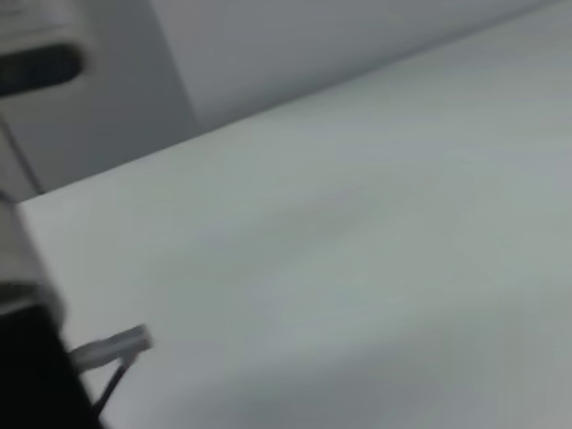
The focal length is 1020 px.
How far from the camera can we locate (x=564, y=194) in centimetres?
54.9

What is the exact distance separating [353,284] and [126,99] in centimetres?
49.3

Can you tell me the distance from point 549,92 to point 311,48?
191 mm

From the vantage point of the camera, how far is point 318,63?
77.0 centimetres

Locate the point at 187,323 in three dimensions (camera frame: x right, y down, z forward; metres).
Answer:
(-0.053, 0.059, 0.555)

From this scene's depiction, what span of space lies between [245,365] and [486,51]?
33.6 cm

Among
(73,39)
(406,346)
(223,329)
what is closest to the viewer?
(73,39)

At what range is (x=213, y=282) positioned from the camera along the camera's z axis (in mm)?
582

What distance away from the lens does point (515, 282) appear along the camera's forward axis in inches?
19.61

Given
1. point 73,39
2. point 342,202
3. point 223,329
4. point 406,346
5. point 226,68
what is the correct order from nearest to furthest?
point 73,39, point 406,346, point 223,329, point 342,202, point 226,68

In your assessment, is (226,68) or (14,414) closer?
(14,414)

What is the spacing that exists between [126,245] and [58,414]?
0.345m

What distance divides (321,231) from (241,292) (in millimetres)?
63

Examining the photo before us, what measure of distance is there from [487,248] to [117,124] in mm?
537

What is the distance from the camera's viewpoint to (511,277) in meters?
0.502

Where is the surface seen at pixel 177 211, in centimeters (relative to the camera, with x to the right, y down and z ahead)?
(-7.0, -0.2, 67.0)

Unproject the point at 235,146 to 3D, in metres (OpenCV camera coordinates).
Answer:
(-0.036, -0.048, 0.726)

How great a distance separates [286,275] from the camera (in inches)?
22.30

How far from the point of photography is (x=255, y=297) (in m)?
0.556

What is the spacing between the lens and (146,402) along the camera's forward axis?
0.507m

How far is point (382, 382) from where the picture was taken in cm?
46.6

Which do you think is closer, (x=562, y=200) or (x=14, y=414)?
(x=14, y=414)
